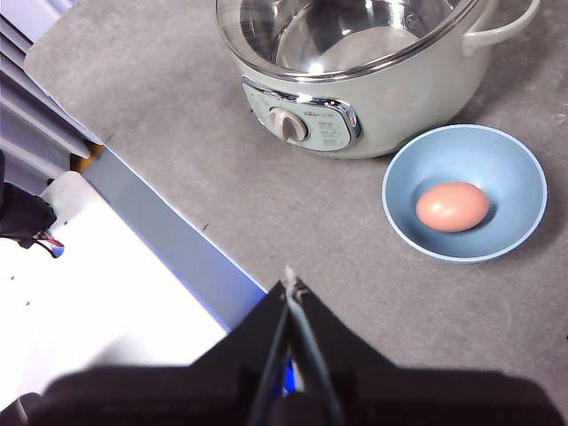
- Order the point at (375, 40) and the point at (312, 326) by distance to the camera: which is closest?
= point at (312, 326)
- Work out how far the point at (375, 40) is from the point at (431, 95). In mm, please. A rough figure will do. Digits only.
= 166
- Where along the depth axis is the point at (431, 95), counting from the camera in mm? A rough figure will do. Digits only.
= 335
- What is the distance between the camera and the point at (346, 159) in mm? A rough figure will do. Digits only.
= 431
- Distance from the point at (489, 287) to the point at (257, 406) in mm? A rough figure will do. Digits only.
= 317
- Could you work out the distance between the point at (346, 159) and the point at (312, 326) in mm? A rough figure will do. Digits only.
= 349
